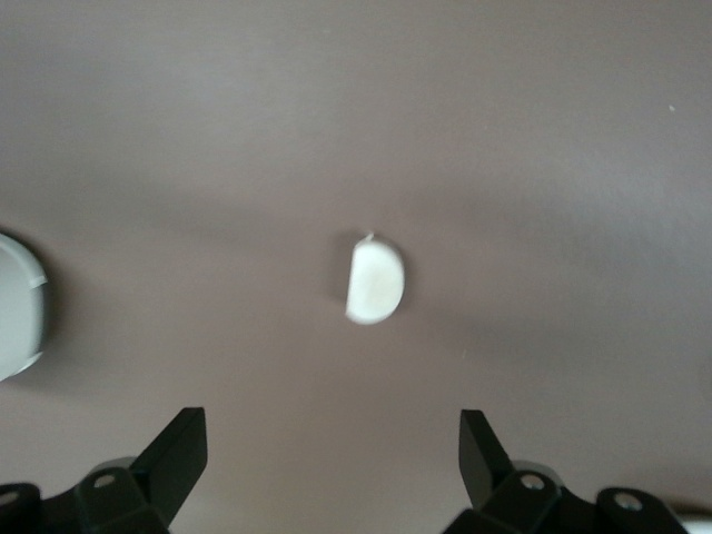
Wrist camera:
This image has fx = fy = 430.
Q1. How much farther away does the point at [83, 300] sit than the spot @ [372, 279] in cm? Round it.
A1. about 6 centimetres

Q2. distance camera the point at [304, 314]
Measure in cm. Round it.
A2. about 37 centimetres

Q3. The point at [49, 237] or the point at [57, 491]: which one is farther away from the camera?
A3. the point at [57, 491]

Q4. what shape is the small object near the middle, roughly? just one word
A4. semicircle

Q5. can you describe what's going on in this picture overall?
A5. a gripper with two black fingers is over a mostly bare, greyish-brown surface. a small white piece with one flat side and one curved side lies between and beyond the fingers, and a larger pale rounded object is cut off at the left edge. a bit of something whitish also peeks in at the bottom right corner.

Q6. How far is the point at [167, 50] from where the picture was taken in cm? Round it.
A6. about 32 centimetres

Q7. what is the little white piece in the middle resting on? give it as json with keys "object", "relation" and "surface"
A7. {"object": "small white piece", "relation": "on", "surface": "plain greyish-brown surface"}

